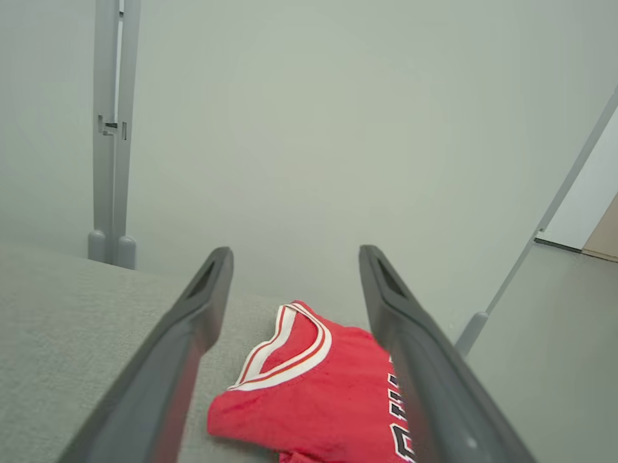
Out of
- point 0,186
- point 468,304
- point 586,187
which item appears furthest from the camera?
point 586,187

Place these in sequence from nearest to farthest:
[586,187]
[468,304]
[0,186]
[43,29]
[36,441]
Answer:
[36,441] → [43,29] → [0,186] → [468,304] → [586,187]

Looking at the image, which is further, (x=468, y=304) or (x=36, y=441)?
(x=468, y=304)

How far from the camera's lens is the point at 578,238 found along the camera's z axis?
9.256 feet

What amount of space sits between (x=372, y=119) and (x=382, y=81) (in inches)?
2.83

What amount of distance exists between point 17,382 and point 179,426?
0.275 m

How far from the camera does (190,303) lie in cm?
8.4

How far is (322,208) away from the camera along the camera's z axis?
73.1cm

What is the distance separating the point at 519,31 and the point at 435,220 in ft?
1.321

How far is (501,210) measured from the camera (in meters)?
0.775

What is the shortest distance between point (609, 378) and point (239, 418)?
61.31 inches

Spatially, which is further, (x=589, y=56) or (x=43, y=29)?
(x=589, y=56)

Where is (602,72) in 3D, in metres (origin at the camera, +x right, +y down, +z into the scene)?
(0.607, -0.329, 0.672)

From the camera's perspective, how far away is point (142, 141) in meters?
0.639

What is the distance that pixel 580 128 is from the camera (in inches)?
28.18

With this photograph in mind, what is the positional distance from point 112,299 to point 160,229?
39.5cm

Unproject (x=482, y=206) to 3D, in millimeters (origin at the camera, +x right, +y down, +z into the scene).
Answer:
(399, -59, 766)

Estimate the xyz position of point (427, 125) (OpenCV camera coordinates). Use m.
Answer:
(0.244, -0.221, 0.681)

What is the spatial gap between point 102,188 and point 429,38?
74.4cm

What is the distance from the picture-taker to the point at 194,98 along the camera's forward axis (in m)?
0.616

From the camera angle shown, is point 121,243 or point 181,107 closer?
point 181,107

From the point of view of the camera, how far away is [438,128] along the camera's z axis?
685 mm

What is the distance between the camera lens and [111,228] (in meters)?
0.709
